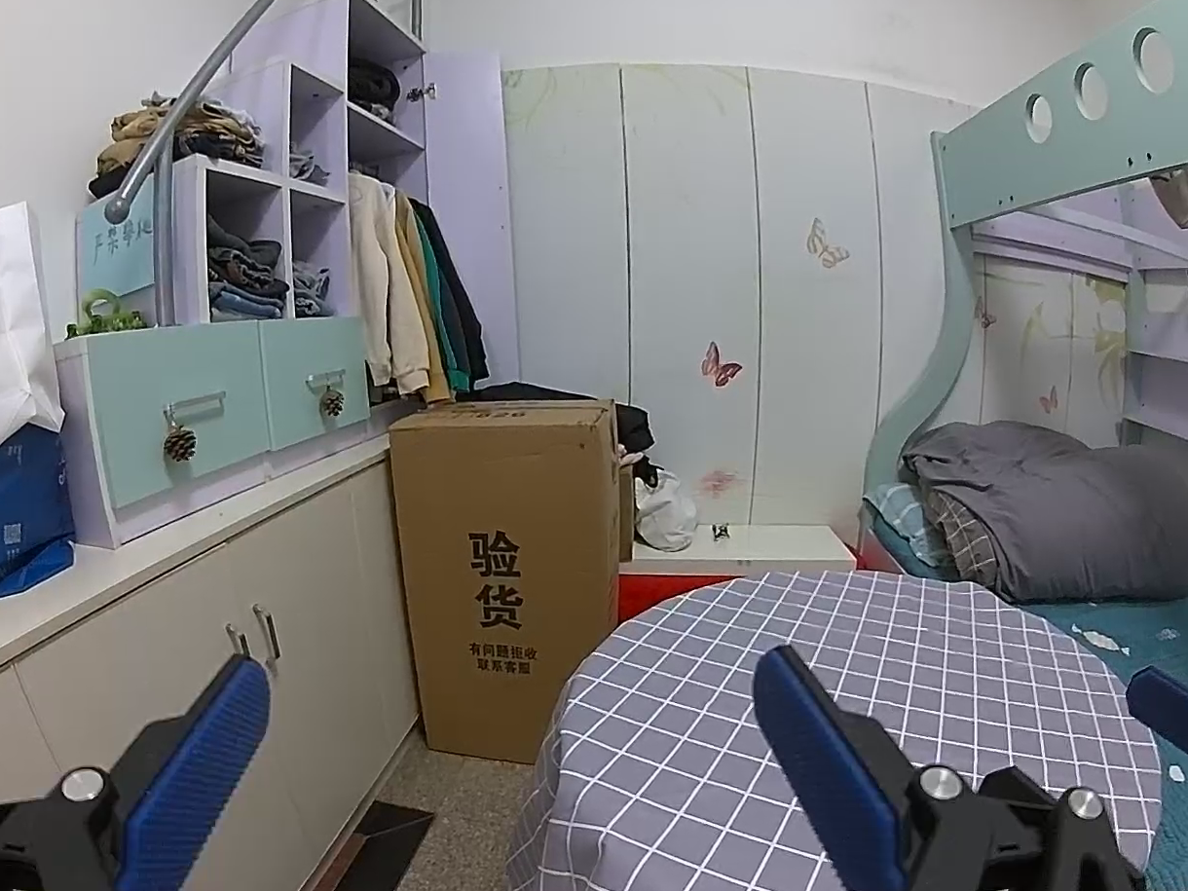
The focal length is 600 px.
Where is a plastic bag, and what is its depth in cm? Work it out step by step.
Position in the image: (668, 516)
Edge pixels: (664, 470), (667, 550)
Span in the image = sqrt((667 - 664)**2 + (550 - 470)**2) = 80 px
True span ~ 22.7 cm
Depth = focal length * true span / span in the image = 600 * 22.7 / 80 = 170.2 cm
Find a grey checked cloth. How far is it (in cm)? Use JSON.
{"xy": [662, 836], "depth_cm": 31.6}
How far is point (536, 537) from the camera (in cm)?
118.9
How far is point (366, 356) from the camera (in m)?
1.30
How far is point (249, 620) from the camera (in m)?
0.82
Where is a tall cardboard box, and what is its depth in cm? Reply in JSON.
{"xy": [505, 494], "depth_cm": 117.6}
